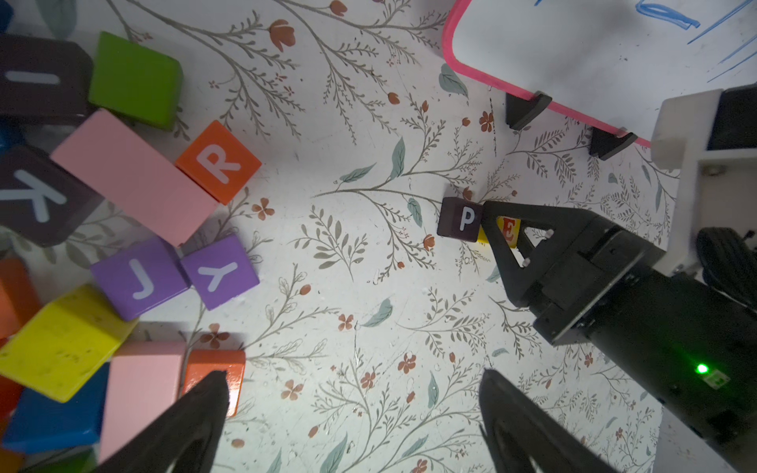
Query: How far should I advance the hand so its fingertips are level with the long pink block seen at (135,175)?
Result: 0.06 metres
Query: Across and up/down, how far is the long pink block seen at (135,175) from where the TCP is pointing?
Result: 0.10 metres to the left / 0.06 metres up
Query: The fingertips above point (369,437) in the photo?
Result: yes
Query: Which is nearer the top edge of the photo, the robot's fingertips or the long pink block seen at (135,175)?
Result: the long pink block seen at (135,175)
